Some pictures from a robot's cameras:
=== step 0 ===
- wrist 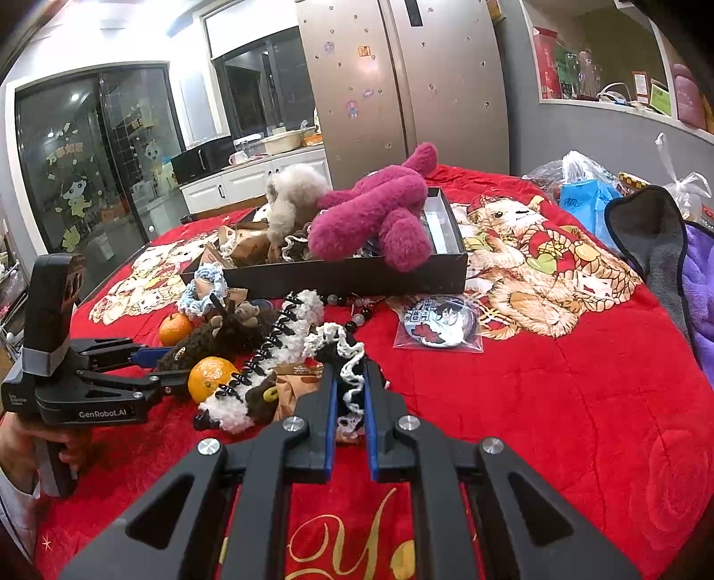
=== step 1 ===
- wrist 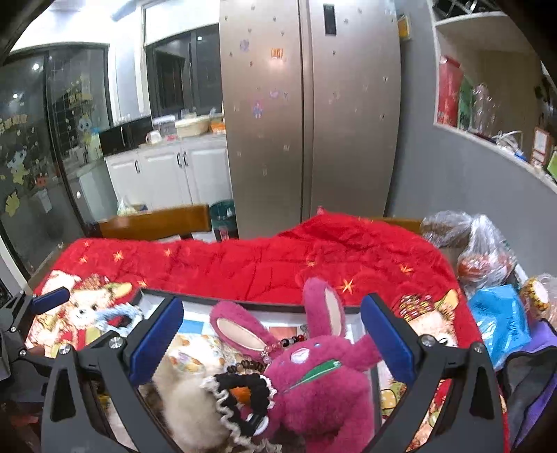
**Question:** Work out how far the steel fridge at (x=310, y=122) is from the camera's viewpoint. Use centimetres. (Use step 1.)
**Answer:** 93 centimeters

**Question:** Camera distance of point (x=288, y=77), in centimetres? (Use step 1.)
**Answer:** 81 centimeters

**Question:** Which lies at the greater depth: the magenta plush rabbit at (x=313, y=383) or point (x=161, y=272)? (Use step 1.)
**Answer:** point (x=161, y=272)

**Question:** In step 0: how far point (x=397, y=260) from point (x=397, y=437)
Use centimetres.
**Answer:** 14 centimeters

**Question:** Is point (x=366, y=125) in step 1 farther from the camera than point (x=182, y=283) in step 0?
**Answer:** yep

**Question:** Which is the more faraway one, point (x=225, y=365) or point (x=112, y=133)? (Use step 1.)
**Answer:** point (x=112, y=133)

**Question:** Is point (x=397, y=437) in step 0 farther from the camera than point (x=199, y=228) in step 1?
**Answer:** nope

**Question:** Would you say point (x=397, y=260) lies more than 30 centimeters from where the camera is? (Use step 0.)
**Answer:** nope

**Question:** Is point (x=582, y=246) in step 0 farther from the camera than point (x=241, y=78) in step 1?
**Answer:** nope

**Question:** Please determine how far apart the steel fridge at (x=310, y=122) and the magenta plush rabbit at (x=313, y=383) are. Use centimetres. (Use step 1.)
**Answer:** 105 centimeters

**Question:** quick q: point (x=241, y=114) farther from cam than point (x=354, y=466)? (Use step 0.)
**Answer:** yep

